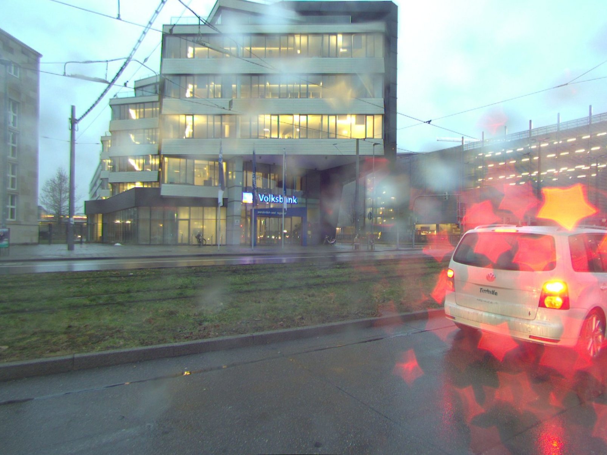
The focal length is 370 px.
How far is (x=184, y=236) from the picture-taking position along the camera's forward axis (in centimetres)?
3805

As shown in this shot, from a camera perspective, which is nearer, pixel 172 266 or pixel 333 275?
pixel 333 275

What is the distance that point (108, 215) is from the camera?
4812cm

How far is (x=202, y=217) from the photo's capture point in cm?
3804

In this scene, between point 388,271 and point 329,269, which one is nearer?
point 388,271

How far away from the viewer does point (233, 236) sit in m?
35.9

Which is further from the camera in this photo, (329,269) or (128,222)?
(128,222)

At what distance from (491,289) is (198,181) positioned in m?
38.6

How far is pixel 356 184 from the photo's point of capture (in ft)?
102

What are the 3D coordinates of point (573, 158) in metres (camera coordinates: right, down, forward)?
(52.00, -12.74, 72.81)

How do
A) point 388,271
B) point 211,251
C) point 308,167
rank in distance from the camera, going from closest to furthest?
point 388,271 → point 211,251 → point 308,167

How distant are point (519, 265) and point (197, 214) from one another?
3610 cm

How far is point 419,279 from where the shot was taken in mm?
10346

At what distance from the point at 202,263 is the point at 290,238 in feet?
83.6

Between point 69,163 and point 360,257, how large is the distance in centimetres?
1909

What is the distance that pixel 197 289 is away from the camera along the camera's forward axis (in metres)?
8.50

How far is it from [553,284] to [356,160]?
27570mm

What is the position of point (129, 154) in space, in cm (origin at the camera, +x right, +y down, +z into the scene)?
(-2565, -1030, 5483)

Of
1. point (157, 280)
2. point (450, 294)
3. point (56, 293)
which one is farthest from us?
point (157, 280)

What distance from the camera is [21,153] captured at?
1171 inches

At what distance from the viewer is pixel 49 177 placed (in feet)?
233

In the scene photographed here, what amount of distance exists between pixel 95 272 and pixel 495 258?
11511mm

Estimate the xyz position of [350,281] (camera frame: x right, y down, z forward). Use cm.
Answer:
(126, 141, 1007)
